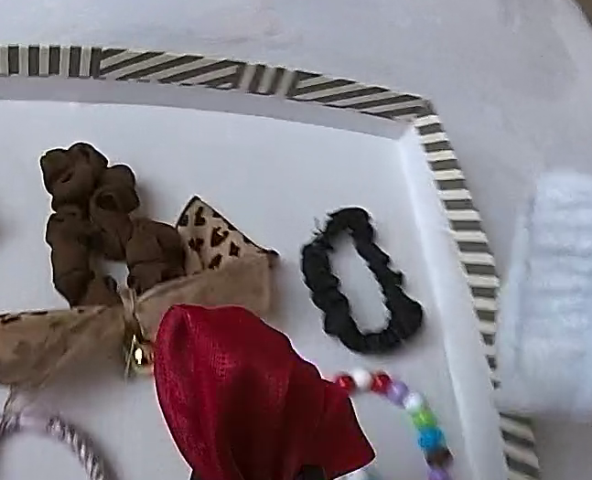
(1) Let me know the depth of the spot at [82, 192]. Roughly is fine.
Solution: About 22 cm.
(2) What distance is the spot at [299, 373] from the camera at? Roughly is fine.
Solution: The camera is 11 cm from the spot at [299, 373].
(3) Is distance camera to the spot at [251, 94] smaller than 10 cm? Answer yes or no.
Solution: No
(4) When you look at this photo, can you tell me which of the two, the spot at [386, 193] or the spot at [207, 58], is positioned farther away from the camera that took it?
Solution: That would be the spot at [386, 193].
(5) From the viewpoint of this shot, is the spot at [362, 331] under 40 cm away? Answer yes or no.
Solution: Yes
